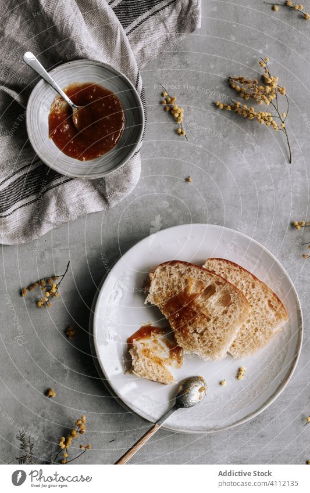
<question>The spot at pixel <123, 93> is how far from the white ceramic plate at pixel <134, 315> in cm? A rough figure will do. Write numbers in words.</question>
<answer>twenty-seven centimetres</answer>
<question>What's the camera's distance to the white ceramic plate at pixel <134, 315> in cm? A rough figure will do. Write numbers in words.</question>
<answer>seventy-nine centimetres</answer>
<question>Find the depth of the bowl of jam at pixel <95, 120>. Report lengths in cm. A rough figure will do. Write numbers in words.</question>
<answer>seventy-four centimetres</answer>
